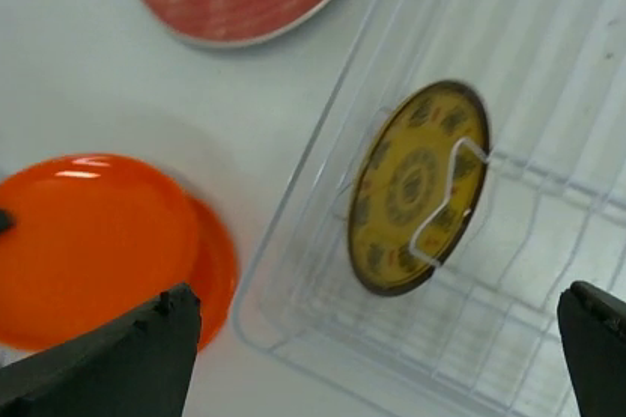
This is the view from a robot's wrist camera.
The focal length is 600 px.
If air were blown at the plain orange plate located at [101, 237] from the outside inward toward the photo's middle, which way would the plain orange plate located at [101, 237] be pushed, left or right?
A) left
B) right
B
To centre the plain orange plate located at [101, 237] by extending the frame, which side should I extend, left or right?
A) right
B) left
B
